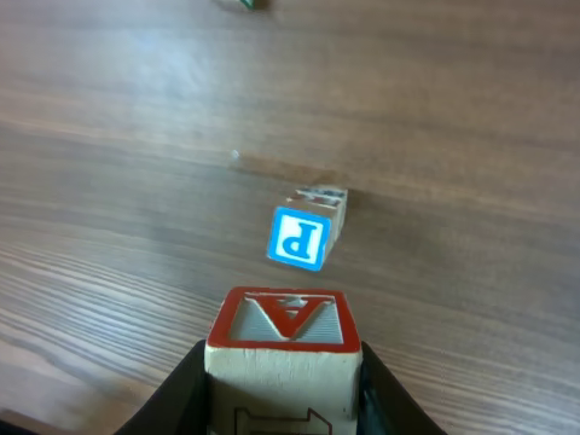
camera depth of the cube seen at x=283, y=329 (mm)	83
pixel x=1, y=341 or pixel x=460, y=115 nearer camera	pixel x=460, y=115
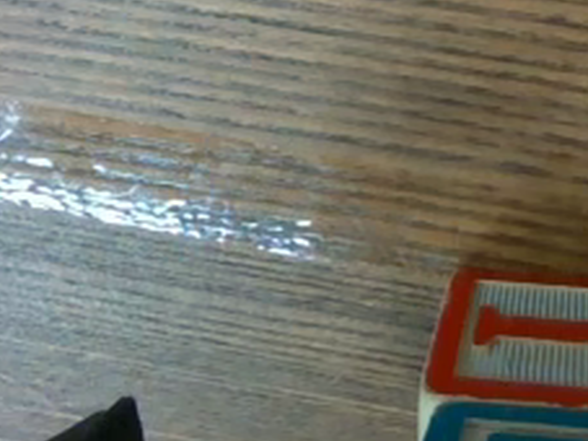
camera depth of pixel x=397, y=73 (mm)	117
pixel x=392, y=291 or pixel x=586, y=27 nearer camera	pixel x=586, y=27
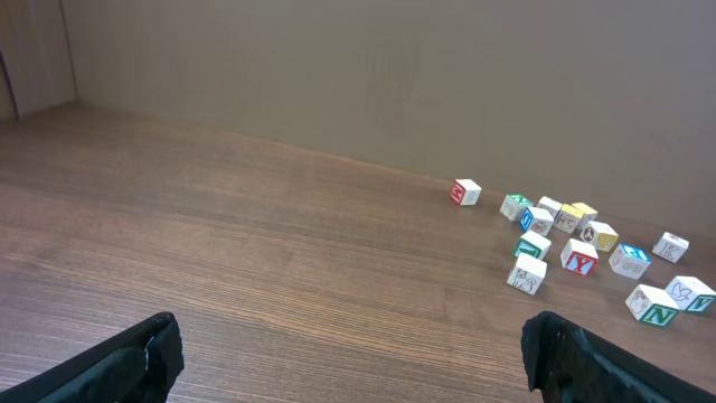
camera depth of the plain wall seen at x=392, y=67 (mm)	559
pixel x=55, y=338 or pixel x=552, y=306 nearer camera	pixel x=55, y=338
